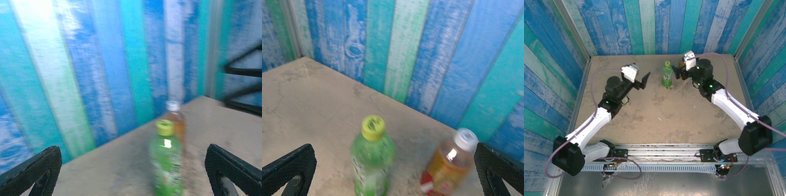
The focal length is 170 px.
Q1. What's the depth to the white cap seen at (466, 138) in inches?
A1. 10.1 in.

Q2. Distance from camera to the amber bottle seen at (446, 169) minus distance to the spot at pixel (267, 168): what is it in inches?
A2. The gap is 8.4 in.

Q3. Distance between the white cap seen at (466, 138) and the amber bottle seen at (446, 169) please
Give it in inches.
A3. Best guess: 2.6 in.

Q4. closest to cam between the spot at pixel (438, 140) and the spot at pixel (408, 110)?
A4. The spot at pixel (438, 140), I think.

Q5. Need to know the nearer one: the spot at pixel (390, 78) or the spot at pixel (499, 124).
A5. The spot at pixel (499, 124) sits closer.

